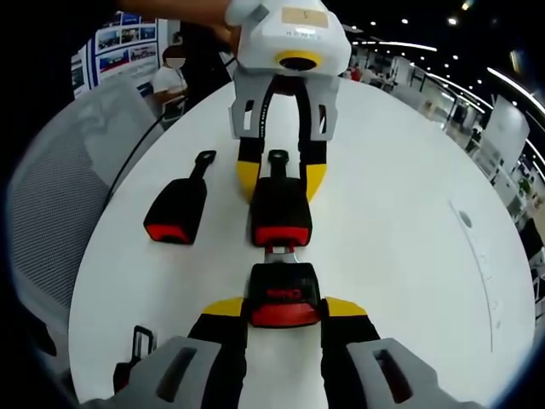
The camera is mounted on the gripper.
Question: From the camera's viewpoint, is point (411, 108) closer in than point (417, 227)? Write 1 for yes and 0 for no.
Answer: 0

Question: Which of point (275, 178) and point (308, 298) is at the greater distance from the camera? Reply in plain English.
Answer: My answer is point (275, 178).

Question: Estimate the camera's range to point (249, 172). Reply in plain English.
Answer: Around 17.0cm.

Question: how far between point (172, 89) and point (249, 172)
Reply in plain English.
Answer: 179.4cm

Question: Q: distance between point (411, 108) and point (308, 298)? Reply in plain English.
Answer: It's about 131.9cm.

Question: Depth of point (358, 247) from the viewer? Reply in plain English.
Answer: That's 16.7cm.

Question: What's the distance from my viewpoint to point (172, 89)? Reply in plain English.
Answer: Approximately 119.4cm.

